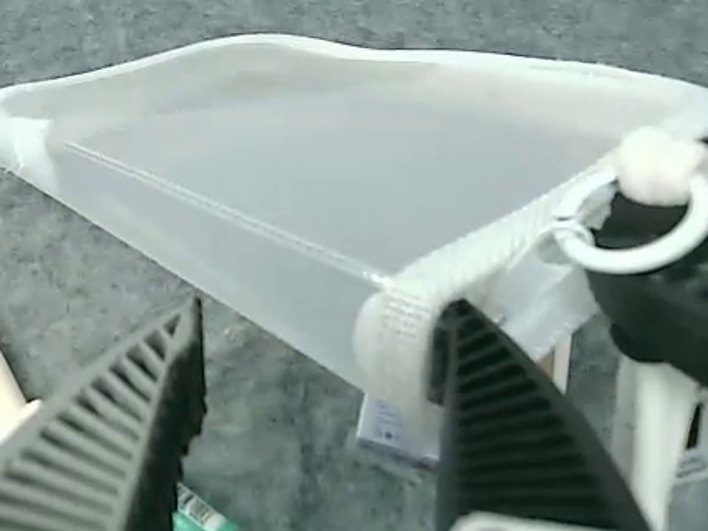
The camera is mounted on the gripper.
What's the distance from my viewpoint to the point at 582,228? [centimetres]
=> 12.8 cm
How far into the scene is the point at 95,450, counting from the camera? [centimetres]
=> 9.1 cm
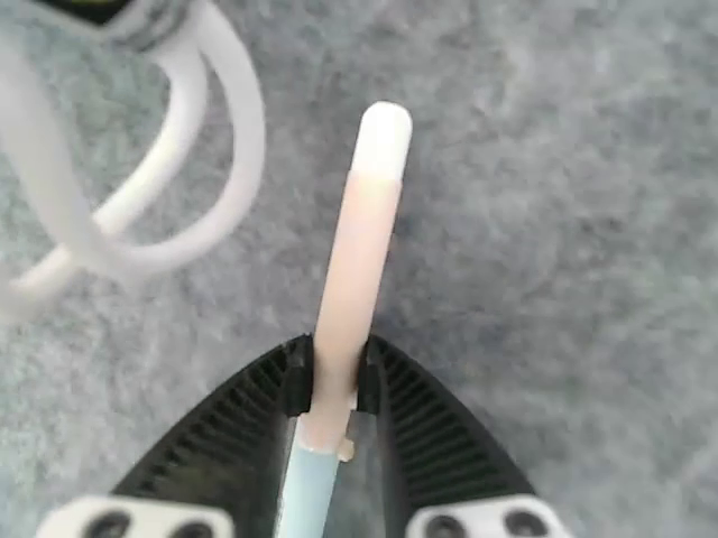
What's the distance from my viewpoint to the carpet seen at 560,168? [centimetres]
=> 12.9 cm
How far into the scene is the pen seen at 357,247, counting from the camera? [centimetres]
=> 11.9 cm
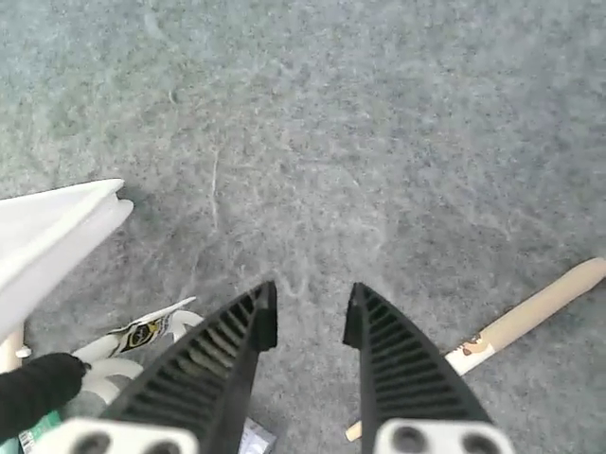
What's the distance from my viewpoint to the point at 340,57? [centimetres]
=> 25.8 cm
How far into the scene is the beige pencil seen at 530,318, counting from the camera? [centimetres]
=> 19.6 cm
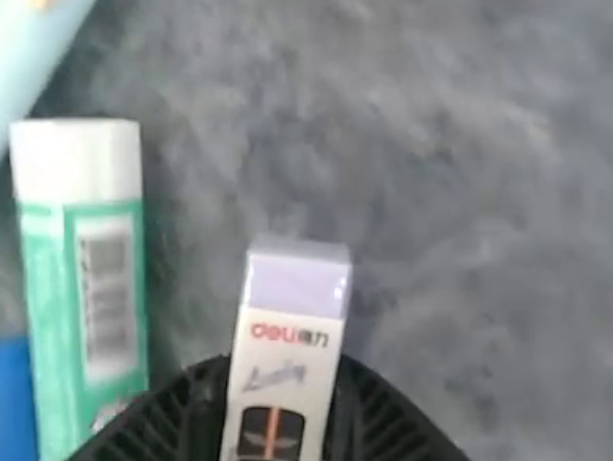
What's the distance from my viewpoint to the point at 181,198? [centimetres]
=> 13.2 cm
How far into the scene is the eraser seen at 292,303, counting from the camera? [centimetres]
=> 11.1 cm
